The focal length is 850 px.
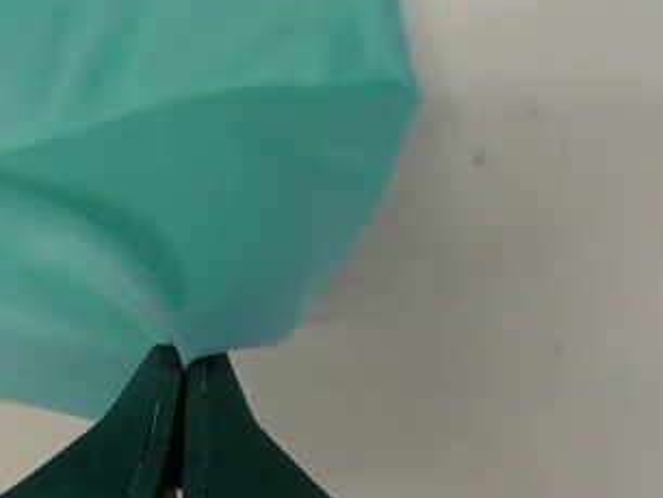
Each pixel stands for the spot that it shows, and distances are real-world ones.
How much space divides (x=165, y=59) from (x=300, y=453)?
15.0cm

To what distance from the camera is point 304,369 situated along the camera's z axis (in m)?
0.305

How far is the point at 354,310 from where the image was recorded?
0.986ft

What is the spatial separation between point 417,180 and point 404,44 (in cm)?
4.5

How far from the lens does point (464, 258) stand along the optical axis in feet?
0.977

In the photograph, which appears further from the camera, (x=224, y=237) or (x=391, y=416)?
(x=391, y=416)

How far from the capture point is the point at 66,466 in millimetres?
87

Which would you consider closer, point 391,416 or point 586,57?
point 586,57

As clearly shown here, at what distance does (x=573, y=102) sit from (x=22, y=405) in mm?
218

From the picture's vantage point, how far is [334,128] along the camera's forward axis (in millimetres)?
277

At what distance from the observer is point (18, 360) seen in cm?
28.4

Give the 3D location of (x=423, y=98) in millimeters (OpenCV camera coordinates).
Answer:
(29, -49, 282)

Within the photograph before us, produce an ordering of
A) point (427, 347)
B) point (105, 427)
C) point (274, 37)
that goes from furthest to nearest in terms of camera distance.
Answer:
point (427, 347) → point (274, 37) → point (105, 427)

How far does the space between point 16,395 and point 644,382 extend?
0.226m

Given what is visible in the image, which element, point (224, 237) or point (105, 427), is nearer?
point (105, 427)

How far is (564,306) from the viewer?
30.5 centimetres

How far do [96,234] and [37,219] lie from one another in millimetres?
20

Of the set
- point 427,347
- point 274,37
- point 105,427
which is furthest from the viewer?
point 427,347

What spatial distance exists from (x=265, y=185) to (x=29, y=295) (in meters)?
0.087

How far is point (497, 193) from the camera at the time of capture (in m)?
0.293

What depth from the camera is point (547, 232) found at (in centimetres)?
29.7

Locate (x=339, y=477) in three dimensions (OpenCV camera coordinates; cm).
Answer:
(0.2, 8.6, 31.9)

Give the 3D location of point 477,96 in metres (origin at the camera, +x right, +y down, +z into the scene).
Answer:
(0.046, -0.049, 0.283)
